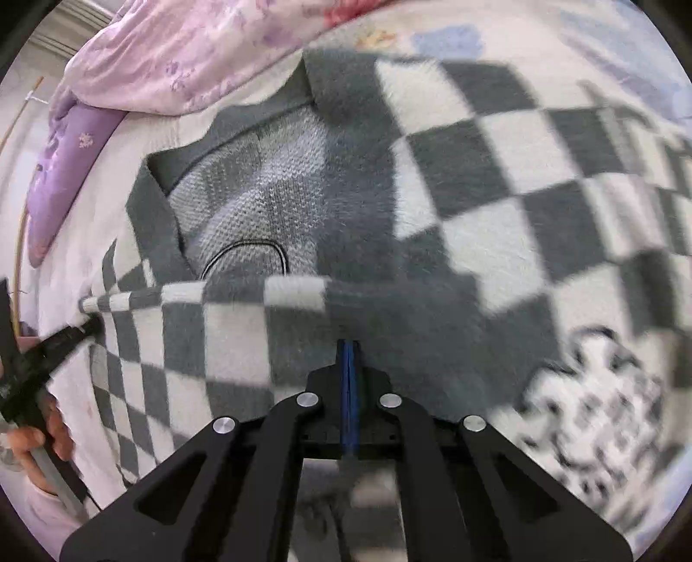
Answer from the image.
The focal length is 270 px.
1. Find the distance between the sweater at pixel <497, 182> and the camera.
4.3 inches
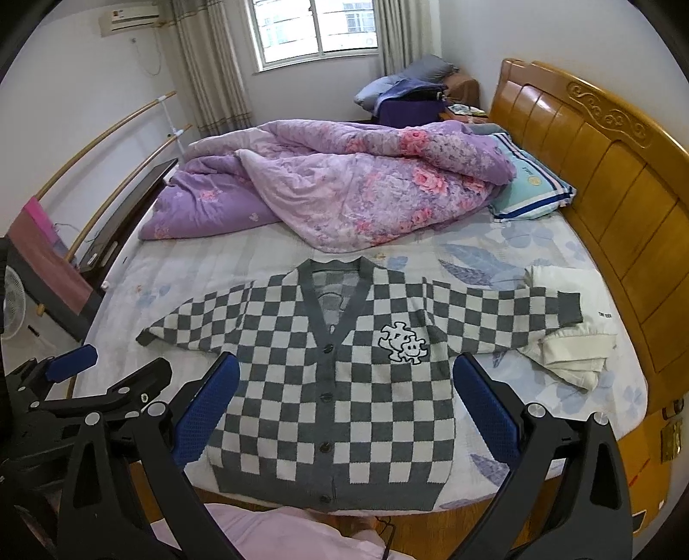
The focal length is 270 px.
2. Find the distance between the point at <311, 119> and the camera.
108.3 inches
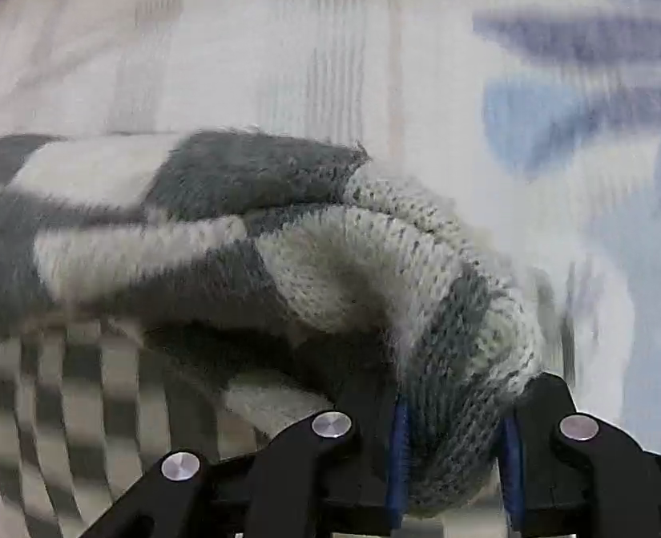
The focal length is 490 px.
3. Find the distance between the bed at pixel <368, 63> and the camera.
15.6 inches
